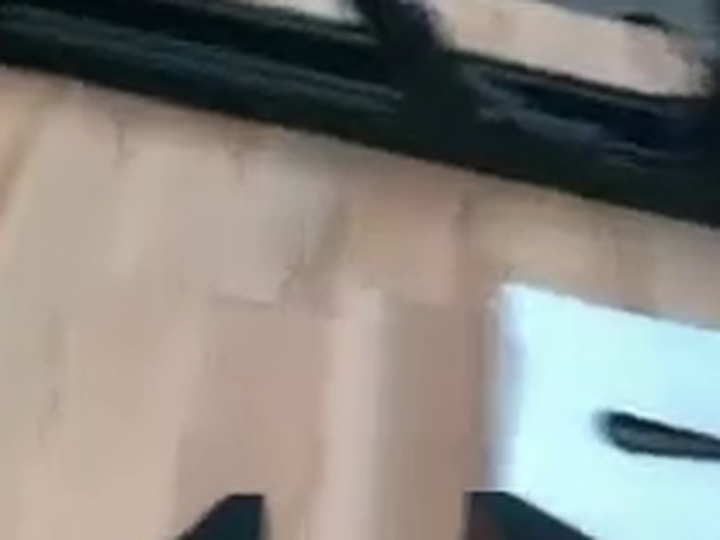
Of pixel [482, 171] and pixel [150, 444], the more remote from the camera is pixel [482, 171].
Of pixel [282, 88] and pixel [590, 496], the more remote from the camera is pixel [282, 88].
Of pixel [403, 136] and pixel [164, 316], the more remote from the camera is pixel [403, 136].
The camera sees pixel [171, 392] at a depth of thirty-six centimetres.
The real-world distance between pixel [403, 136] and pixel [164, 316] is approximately fifteen centimetres.
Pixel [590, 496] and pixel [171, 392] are fourteen centimetres apart.
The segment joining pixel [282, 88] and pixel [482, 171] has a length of ten centimetres.
